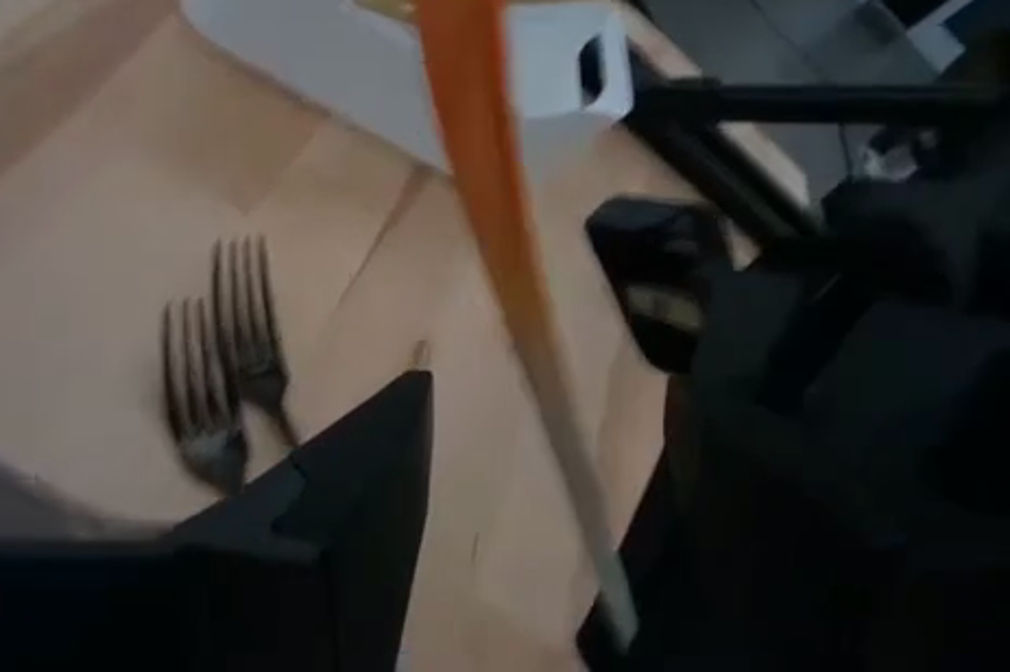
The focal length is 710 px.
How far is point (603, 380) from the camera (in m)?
0.344
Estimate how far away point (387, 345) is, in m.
0.273
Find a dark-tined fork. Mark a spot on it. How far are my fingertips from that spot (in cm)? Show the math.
Where the fingertips would meet: pixel (558, 411), depth ≈ 11.0 cm
Dark-tined fork: pixel (199, 398), depth ≈ 21.6 cm
Ahead = object depth − fingertip depth = 21.6 − 11.0 = 10.6 cm
Right of the fingertips ≈ -10.0 cm
Down from the fingertips ≈ 1.5 cm
Total distance = √(ahead² + right² + down²) = √(10.6² + (-10.0)² + 1.5²) = 14.6 cm
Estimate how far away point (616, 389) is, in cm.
34.6
